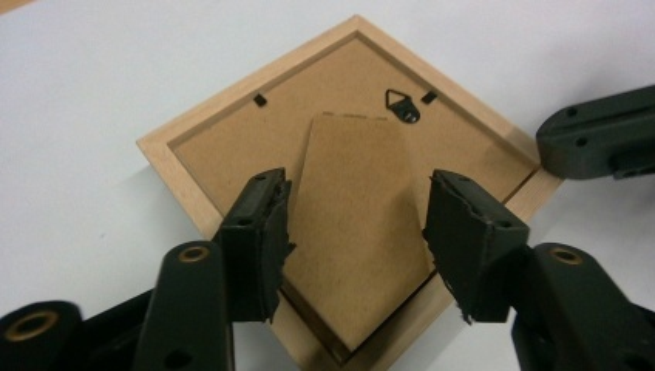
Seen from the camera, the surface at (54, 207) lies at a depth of 6.0 inches.
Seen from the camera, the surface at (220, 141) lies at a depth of 5.3 inches.
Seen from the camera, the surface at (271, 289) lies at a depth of 3.0 inches.
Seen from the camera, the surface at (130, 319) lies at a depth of 2.4 inches.
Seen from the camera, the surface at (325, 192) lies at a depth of 4.1 inches.
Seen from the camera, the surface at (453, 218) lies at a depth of 3.1 inches.
